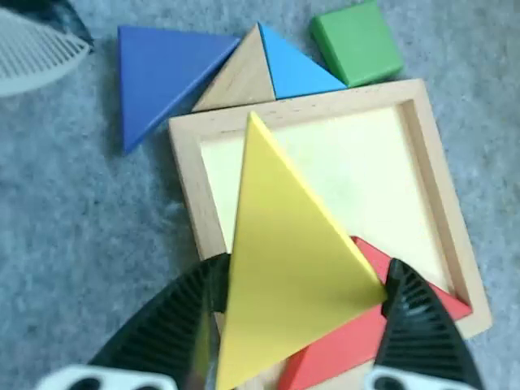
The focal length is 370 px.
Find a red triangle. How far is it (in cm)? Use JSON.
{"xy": [351, 344], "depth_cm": 14.2}
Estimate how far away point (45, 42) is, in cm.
9.7
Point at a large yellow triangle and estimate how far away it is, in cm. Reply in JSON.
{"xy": [284, 260], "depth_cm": 10.1}
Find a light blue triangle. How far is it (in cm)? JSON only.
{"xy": [288, 68], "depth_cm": 15.0}
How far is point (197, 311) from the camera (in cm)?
9.2
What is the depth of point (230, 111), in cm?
13.9
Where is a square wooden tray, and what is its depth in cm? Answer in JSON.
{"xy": [185, 179], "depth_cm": 13.0}
